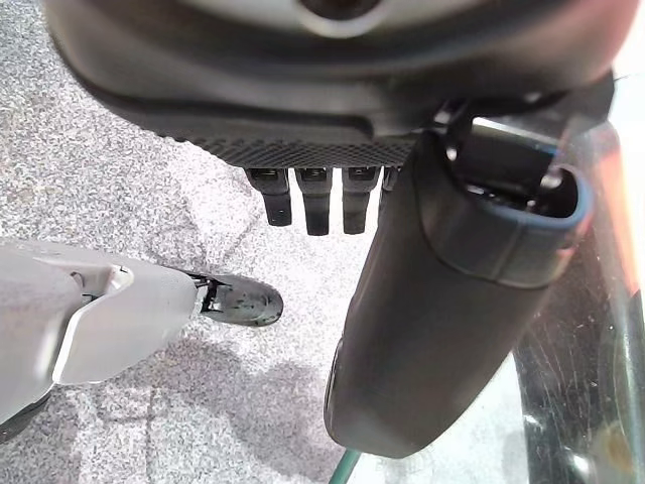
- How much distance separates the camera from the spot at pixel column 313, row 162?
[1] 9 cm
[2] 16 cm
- 1
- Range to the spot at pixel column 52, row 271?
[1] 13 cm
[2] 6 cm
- 1
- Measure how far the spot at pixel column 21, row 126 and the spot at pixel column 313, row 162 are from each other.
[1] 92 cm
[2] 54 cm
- 2
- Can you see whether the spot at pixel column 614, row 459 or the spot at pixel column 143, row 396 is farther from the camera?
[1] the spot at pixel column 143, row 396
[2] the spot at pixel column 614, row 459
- 1
